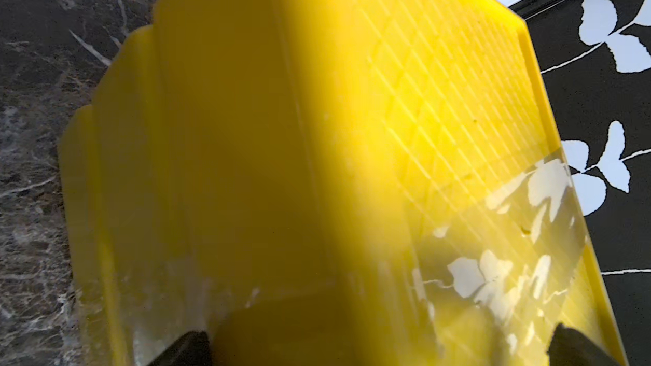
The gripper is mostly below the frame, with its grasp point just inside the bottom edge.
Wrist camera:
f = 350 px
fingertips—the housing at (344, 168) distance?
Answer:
~6 cm
